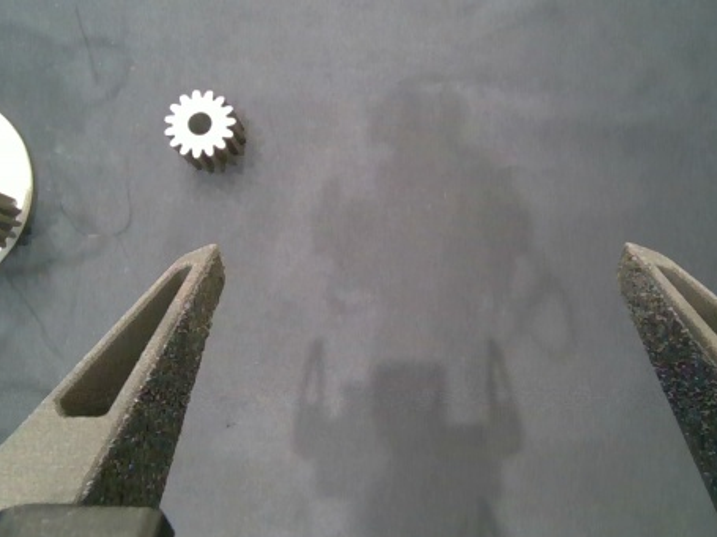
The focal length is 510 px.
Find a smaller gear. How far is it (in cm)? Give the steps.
Pixel: (205, 133)
Opposite edges: (183, 153), (229, 106)
Span in the image = sqrt((229 - 183)^2 + (153 - 106)^2) = 66 px
Real span: about 3.9 cm
Depth = focal length * real span / span in the image = 510 * 3.9 / 66 = 30.1 cm
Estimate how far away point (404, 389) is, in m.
0.30
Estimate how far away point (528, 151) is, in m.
0.32
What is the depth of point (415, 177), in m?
0.32
